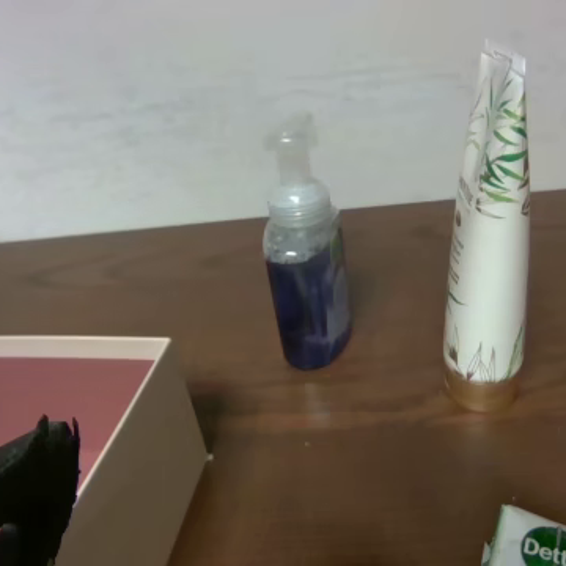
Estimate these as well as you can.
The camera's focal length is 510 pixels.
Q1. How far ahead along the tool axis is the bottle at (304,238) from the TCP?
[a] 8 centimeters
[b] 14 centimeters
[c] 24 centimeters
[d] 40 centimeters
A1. c

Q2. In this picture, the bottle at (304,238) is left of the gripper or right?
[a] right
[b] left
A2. b

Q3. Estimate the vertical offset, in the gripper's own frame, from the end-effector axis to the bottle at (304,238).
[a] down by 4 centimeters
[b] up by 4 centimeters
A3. a

